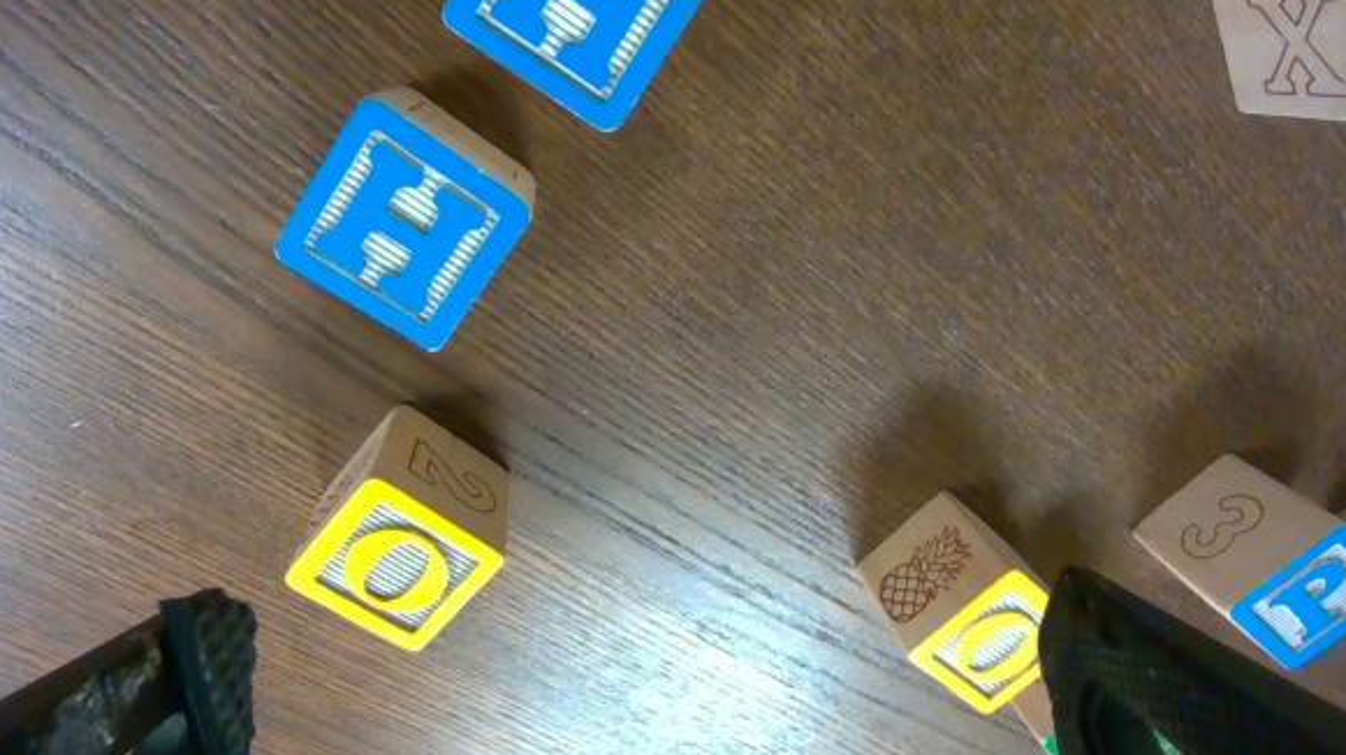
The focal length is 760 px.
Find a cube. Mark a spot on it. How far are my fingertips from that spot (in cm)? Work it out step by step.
Where the fingertips would meet: at (616, 629), depth ≈ 9.5 cm
Cube: at (399, 559), depth ≈ 13.9 cm
Ahead = object depth − fingertip depth = 13.9 − 9.5 = 4.4 cm
Right of the fingertips ≈ -4.1 cm
Down from the fingertips ≈ 0.3 cm
Straight-line distance = √(ahead² + right² + down²) = √(4.4² + (-4.1)² + 0.3²) = 6.0 cm
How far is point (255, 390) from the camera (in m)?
0.156
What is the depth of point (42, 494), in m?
0.161
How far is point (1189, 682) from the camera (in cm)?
6.6
